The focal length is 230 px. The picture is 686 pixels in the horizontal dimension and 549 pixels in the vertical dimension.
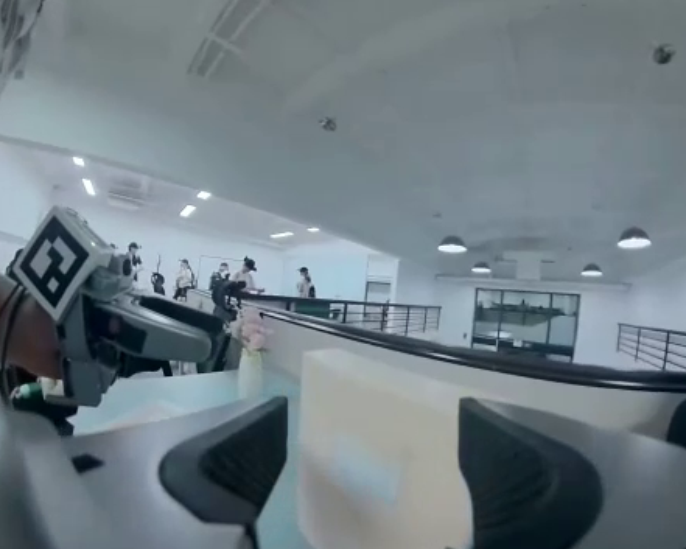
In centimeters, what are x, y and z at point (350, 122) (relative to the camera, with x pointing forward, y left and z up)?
(301.7, -7.1, 217.7)

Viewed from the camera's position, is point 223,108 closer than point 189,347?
No

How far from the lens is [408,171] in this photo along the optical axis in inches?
154.82

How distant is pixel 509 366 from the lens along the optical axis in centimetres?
48.9

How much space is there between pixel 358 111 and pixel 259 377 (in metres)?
3.33

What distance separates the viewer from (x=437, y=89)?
7.288 feet

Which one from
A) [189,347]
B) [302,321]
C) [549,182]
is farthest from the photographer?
[549,182]

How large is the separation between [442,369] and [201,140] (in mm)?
3188

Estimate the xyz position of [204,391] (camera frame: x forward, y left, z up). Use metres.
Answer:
(0.721, 0.495, -0.403)

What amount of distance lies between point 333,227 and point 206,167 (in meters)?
2.21

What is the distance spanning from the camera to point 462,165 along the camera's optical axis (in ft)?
11.27

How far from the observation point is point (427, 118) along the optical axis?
271.9 cm

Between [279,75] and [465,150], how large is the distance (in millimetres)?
2828

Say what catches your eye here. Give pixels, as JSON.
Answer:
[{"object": "cream box", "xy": [385, 486]}]

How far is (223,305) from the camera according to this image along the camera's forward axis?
4.099 ft

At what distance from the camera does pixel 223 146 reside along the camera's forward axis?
2547 millimetres

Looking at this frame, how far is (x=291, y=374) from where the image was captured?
102.7cm

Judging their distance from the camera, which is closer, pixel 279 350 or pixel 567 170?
pixel 279 350
